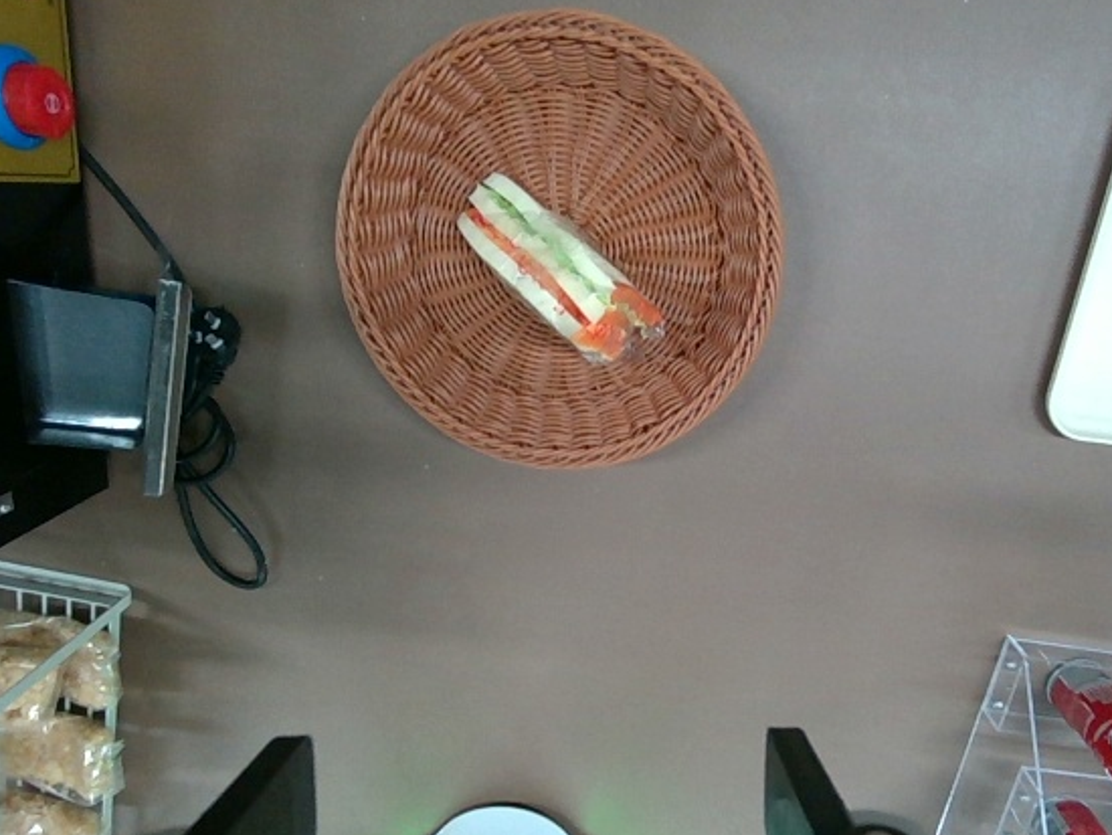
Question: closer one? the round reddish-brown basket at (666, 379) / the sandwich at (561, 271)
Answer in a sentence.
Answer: In the comparison between the round reddish-brown basket at (666, 379) and the sandwich at (561, 271), the closer to the camera is the sandwich.

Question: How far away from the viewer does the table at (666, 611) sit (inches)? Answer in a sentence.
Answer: The distance between the camera and the table at (666, 611) comes out to 25.7 inches.

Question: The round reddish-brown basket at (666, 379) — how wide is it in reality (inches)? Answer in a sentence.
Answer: The breadth of the round reddish-brown basket at (666, 379) is about 11.4 inches.

